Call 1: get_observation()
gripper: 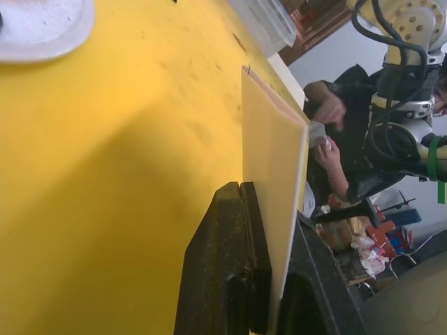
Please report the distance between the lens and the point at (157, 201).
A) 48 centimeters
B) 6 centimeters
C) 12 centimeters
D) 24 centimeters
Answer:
C) 12 centimeters
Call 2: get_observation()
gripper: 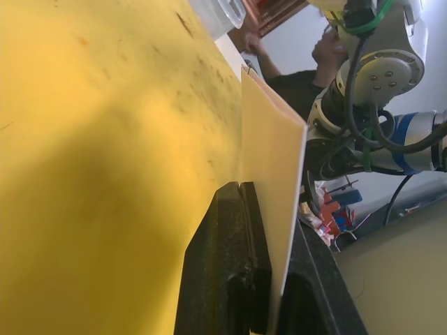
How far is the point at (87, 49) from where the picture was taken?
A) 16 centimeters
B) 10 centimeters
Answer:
A) 16 centimeters
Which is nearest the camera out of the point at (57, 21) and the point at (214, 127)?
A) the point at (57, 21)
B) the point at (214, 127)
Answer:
A) the point at (57, 21)
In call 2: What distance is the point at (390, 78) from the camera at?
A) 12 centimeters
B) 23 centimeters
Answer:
B) 23 centimeters
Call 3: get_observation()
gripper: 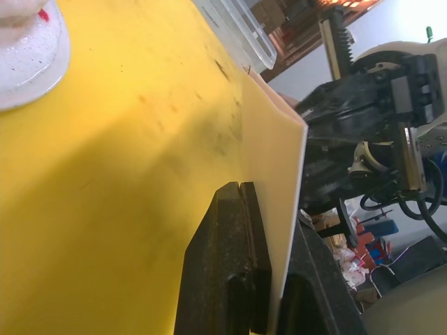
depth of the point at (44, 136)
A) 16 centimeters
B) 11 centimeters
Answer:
B) 11 centimeters
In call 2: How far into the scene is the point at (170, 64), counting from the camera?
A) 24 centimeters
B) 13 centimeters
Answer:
A) 24 centimeters
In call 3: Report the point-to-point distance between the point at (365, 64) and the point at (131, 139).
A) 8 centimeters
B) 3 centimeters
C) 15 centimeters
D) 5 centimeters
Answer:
C) 15 centimeters
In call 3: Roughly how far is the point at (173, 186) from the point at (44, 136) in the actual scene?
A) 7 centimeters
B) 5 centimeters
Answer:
A) 7 centimeters
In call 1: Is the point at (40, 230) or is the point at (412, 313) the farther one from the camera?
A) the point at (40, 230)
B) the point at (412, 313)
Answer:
B) the point at (412, 313)
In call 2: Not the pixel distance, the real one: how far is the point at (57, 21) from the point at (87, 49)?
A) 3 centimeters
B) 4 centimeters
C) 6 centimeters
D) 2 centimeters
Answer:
D) 2 centimeters
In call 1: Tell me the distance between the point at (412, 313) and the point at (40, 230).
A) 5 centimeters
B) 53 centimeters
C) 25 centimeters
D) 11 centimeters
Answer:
C) 25 centimeters
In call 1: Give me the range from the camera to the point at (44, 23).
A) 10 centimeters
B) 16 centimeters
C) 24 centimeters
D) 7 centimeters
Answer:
A) 10 centimeters
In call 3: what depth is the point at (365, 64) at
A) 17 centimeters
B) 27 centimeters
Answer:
A) 17 centimeters
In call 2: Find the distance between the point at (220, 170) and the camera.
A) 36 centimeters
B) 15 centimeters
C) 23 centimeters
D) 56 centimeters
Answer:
C) 23 centimeters
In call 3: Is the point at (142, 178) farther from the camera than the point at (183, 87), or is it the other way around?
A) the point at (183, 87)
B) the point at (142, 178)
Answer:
A) the point at (183, 87)
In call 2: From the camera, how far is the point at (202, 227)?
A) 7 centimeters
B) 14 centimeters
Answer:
A) 7 centimeters
